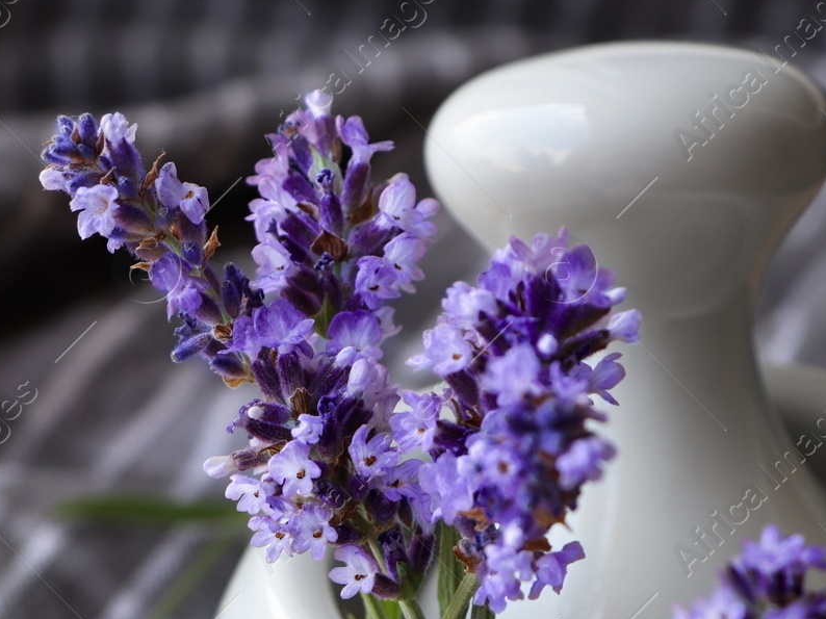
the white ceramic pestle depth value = 28.0 cm
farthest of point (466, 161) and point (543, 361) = point (466, 161)
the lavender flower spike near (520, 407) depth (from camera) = 20.8 cm
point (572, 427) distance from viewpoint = 20.8 cm
